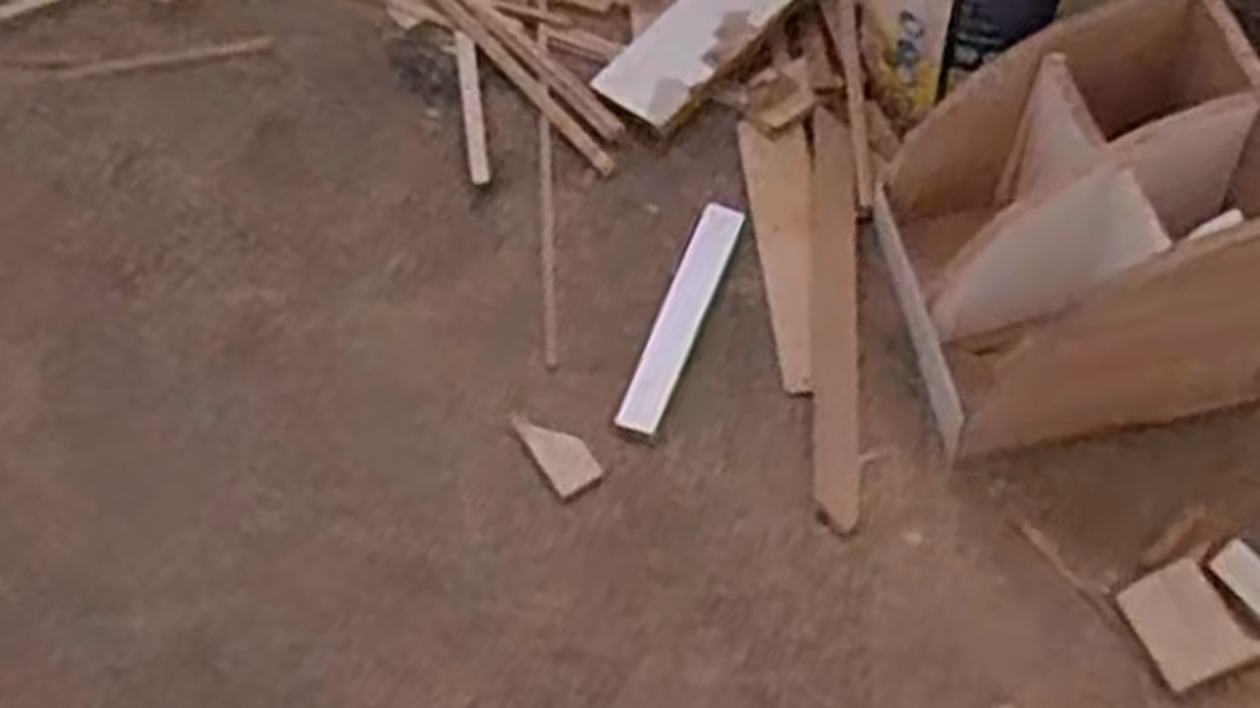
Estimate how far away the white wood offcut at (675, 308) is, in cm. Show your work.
Edges: (730, 207), (633, 434)
True size ≈ 25.5 cm
Apparent size = √((730 − 633)² + (434 − 207)²) = 247 px
Focal length ≈ 1470 px
Distance from the camera = focal length × true size / apparent size = 1470 × 25.5 / 247 = 151.8 cm
